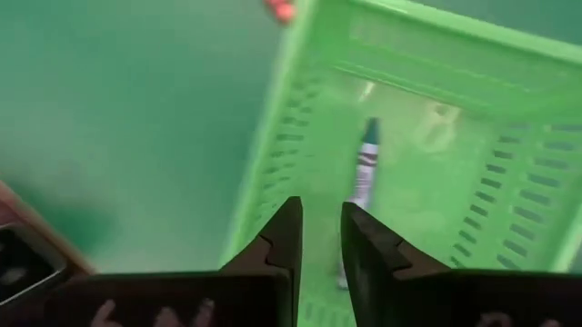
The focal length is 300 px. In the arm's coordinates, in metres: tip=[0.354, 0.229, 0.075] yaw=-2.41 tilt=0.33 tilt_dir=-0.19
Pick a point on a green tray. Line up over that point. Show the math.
Green tray: at (436, 136)
Spot straight below the gripper: (332, 188)
Error right in the picture ≈ 0.054 m
Error up in the picture ≈ 0.028 m
Picture right, in the arm's axes = (cos(yaw), sin(yaw)) = (cos(-2.41), sin(-2.41)) = (-0.744, -0.668)
Picture up, in the arm's axes = (-sin(yaw), cos(yaw)) = (0.668, -0.744)
Move = error right · picture right + error up · picture up = 0.054 · (-0.744, -0.668) + 0.028 · (0.668, -0.744) = (-0.021, -0.057) m
Target = tip + move = (0.354, 0.229) + (-0.021, -0.057) = (0.333, 0.172) m
Distance to move = √((-0.021)² + (-0.057)²) = 0.061 m
Lined up to begin with (within 0.02 m)? 0.061 ≥ 0.02, so no
